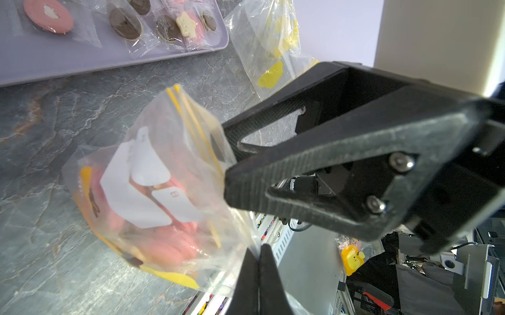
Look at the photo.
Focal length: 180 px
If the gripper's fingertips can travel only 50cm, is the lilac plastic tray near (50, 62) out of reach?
no

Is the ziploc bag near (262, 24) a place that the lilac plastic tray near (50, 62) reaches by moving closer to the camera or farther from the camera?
farther

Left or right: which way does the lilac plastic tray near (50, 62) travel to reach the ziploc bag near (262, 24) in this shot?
right

